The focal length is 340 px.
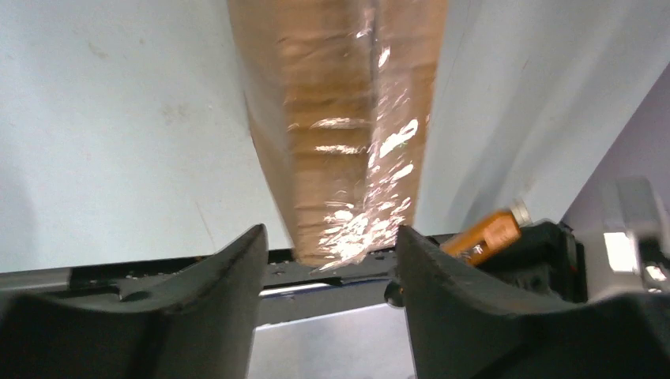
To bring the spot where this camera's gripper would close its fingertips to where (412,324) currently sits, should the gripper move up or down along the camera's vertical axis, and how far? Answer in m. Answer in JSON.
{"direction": "down", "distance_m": 0.031}

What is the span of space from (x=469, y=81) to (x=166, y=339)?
41.1 centimetres

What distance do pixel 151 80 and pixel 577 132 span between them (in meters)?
0.60

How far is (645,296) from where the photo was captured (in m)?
0.04

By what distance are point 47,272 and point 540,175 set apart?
0.67 m

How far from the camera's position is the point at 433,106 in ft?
1.30

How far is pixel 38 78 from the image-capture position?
238 mm

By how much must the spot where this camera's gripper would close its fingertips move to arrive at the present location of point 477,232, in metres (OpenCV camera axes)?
(0.098, 0.011, 0.082)

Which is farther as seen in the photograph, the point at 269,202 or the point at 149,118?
the point at 269,202

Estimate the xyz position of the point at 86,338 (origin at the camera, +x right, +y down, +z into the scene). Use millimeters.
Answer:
(-36, 21, 48)

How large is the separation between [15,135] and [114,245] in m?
0.12

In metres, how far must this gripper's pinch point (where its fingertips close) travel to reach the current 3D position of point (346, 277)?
0.37

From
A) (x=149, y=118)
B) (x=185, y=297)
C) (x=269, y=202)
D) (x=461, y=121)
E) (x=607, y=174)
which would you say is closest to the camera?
(x=185, y=297)

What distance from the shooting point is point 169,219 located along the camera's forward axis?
0.34 m

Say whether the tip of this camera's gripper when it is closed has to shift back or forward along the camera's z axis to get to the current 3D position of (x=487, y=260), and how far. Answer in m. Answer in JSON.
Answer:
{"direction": "forward", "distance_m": 0.097}

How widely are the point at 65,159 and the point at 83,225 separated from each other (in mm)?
68

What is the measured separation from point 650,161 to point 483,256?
58.5 centimetres

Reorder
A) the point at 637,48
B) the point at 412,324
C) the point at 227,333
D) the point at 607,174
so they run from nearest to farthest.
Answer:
the point at 227,333
the point at 412,324
the point at 637,48
the point at 607,174

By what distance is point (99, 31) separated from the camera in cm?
23.7

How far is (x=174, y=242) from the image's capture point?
0.35m

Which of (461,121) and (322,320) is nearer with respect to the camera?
(461,121)

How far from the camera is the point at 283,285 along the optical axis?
1.497 ft

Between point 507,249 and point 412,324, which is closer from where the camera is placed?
point 412,324

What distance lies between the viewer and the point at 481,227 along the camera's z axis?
230 millimetres

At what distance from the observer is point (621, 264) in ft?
0.60

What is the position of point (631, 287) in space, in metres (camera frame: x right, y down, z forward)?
(0.159, 0.052, 0.182)

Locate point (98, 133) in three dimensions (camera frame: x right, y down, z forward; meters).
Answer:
(-0.193, -0.046, 0.271)
